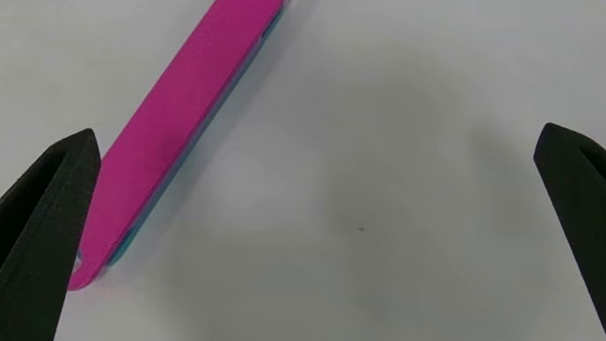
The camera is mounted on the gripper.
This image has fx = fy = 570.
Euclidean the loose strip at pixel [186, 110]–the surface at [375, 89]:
7 cm
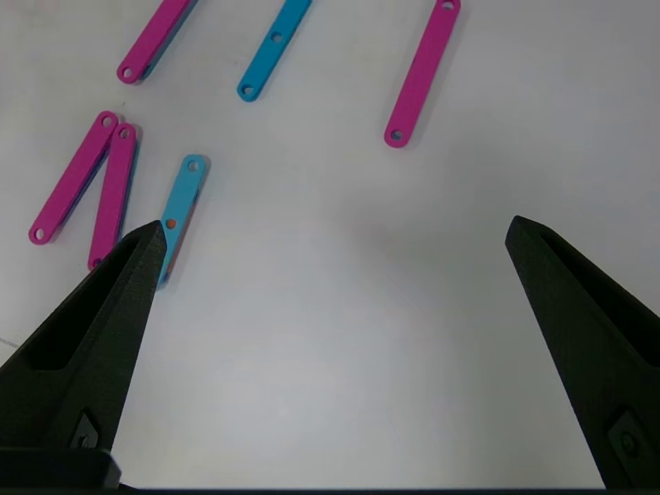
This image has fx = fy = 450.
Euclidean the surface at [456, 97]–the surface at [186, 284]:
26 cm
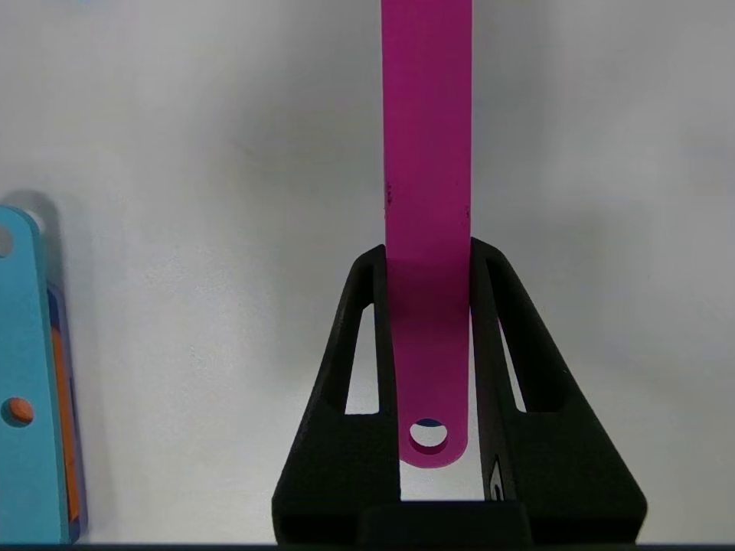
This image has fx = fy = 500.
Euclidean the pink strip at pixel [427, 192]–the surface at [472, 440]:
8 cm
